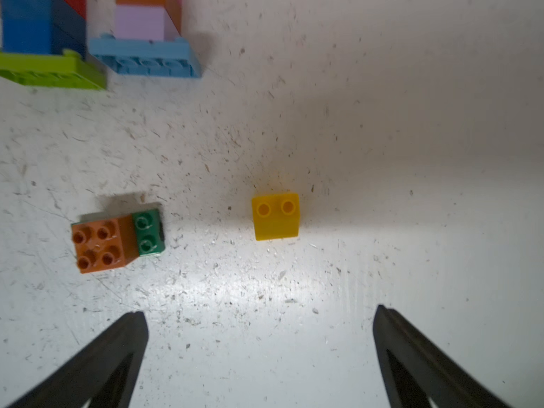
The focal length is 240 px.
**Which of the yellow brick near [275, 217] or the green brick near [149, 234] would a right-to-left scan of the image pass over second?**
the green brick

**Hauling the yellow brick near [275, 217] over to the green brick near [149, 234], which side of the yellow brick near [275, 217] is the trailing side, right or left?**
right

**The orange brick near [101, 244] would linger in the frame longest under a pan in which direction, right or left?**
left

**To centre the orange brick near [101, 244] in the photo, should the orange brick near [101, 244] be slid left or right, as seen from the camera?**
right

